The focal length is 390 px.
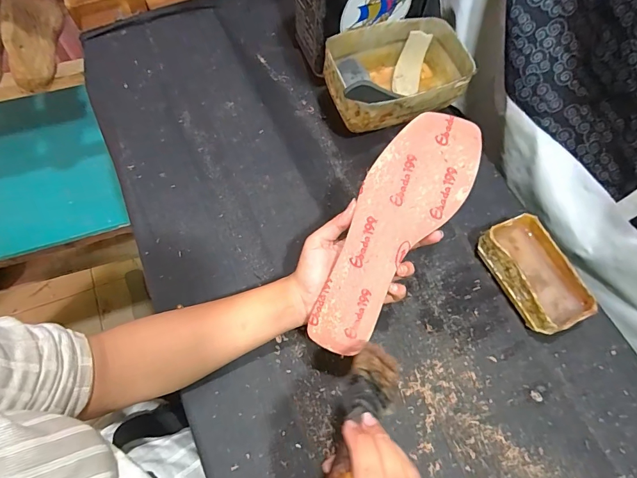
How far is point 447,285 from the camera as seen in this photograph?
482 mm

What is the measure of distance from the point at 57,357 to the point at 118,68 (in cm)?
43.8

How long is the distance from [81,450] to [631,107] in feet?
2.252

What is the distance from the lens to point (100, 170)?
30.84 inches

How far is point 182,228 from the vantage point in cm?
46.9

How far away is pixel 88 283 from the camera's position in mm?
1252

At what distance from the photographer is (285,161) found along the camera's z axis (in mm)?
521

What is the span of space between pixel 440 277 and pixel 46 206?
0.739 meters

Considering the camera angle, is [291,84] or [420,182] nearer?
[420,182]

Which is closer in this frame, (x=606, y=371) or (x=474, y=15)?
(x=606, y=371)

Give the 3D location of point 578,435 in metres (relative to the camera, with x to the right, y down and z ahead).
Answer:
(0.268, 0.203, 0.409)

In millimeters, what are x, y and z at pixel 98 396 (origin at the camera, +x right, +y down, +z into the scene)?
(-194, 140, 333)

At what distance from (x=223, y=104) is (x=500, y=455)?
55.0 centimetres

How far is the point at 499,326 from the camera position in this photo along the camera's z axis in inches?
17.85

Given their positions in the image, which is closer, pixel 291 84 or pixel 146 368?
pixel 146 368

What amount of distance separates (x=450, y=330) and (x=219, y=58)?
1.662 ft

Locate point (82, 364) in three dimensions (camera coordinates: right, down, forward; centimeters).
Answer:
(-20.4, 10.8, 32.6)

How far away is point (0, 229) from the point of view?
0.718m

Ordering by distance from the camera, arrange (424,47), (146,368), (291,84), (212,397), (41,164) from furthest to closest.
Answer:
(41,164)
(291,84)
(424,47)
(212,397)
(146,368)

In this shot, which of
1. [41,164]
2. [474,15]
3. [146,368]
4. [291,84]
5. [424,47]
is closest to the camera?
[146,368]

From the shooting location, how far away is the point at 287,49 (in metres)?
0.637

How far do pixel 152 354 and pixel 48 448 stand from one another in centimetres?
12.2

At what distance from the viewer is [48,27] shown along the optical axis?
59.6cm
